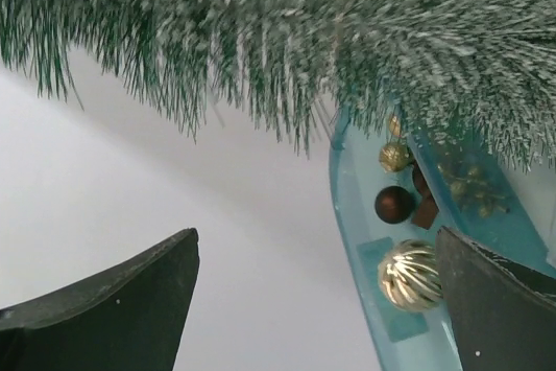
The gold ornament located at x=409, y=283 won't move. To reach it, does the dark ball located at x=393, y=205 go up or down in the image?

down

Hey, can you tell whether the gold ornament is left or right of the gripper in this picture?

right

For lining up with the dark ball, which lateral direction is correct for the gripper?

right

